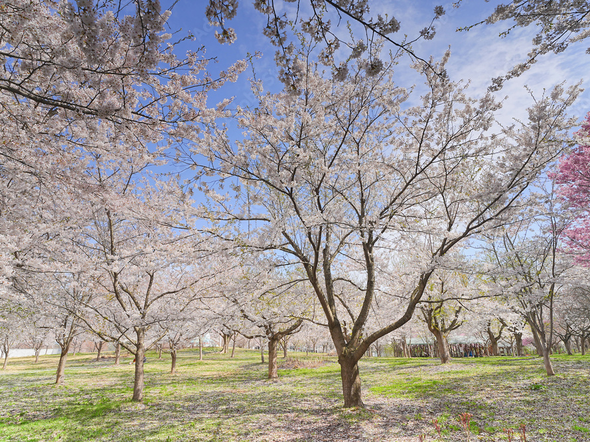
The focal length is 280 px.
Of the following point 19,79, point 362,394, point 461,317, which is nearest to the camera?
point 19,79

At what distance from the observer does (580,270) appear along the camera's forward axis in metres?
10.6

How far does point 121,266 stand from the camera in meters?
8.41

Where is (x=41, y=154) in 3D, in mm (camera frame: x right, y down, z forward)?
(-4232, -1121, 4785)

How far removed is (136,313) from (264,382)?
8.43 m

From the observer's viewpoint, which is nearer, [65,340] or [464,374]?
[464,374]

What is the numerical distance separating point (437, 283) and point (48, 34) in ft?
59.2

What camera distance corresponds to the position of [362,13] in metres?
2.37

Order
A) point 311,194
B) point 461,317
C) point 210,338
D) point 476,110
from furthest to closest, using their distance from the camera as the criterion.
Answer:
point 210,338, point 461,317, point 311,194, point 476,110

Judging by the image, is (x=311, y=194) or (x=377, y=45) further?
(x=311, y=194)

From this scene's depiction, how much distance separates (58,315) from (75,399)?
3.67 metres

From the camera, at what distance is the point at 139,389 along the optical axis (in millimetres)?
10017

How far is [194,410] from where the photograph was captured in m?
8.94

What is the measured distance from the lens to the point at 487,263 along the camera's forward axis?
1509cm

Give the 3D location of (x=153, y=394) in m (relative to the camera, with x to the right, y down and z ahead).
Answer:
(-5.75, 7.09, 11.59)

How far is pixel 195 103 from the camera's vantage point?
4.03 m

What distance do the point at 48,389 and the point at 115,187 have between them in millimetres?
13612

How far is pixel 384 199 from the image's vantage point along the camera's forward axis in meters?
9.14

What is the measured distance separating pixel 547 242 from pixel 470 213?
22.3 feet

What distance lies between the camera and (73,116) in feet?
14.0

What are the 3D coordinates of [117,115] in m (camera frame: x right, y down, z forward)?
(-2.04, -1.21, 3.27)

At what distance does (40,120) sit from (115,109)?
1.86 metres

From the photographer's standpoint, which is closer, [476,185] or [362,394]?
[476,185]
